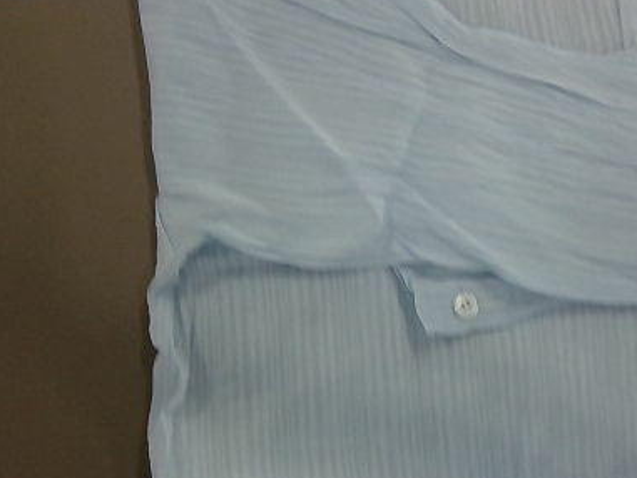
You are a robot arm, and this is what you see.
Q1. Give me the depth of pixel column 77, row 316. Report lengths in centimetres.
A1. 39.0 centimetres

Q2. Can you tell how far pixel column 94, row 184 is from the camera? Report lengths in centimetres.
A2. 39.8 centimetres

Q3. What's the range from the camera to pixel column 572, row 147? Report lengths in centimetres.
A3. 40.7 centimetres

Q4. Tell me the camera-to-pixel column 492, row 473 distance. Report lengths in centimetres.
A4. 36.8 centimetres

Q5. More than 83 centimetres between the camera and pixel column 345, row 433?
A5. no

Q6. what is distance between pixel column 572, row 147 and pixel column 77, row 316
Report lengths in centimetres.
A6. 26.8 centimetres

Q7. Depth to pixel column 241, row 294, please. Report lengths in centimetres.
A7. 37.9 centimetres

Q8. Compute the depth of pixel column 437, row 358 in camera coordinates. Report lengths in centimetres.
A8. 37.7 centimetres

